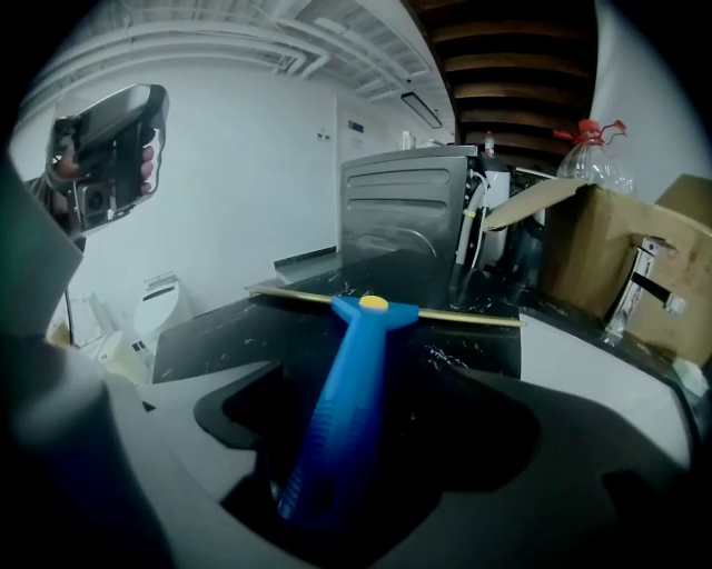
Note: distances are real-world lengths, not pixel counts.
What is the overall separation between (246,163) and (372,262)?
1785 millimetres

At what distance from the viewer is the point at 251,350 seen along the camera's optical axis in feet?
0.420

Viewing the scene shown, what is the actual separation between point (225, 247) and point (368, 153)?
237.2 centimetres

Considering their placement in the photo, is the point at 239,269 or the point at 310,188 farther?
the point at 310,188

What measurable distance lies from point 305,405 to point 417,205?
21.98 inches

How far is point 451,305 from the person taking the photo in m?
0.196

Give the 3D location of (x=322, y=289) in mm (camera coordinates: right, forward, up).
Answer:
(-48, 229, -8)

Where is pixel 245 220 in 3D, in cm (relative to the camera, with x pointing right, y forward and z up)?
(-110.8, 143.1, 62.8)

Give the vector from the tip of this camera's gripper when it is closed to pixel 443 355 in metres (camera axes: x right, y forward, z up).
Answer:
(0.071, 0.004, 0.000)

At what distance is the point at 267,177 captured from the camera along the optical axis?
142.3 cm

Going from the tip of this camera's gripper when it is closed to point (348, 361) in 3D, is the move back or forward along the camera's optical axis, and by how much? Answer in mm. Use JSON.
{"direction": "back", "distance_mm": 18}

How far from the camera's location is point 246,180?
129.5cm

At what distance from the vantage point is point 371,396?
72mm

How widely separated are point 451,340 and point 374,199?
0.595 metres

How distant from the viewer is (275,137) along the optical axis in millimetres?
1296

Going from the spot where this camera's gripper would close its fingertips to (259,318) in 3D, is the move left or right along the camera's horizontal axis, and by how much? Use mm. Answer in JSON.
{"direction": "left", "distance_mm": 99}

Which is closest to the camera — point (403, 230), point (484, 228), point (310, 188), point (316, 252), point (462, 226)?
point (484, 228)

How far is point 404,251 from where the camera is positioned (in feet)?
1.370

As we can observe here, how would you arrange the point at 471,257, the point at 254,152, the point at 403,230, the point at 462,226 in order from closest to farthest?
the point at 462,226
the point at 471,257
the point at 403,230
the point at 254,152

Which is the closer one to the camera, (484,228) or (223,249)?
(484,228)

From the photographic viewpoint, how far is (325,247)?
7.549 feet

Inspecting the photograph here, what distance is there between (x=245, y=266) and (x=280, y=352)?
1846 mm

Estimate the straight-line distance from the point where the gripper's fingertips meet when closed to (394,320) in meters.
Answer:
0.044

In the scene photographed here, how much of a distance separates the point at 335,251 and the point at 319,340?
239.7 cm

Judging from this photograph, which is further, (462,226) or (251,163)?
(251,163)

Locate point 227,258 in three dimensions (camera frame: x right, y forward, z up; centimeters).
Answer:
(-128.4, 141.8, 25.3)

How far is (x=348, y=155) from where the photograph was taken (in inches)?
78.78
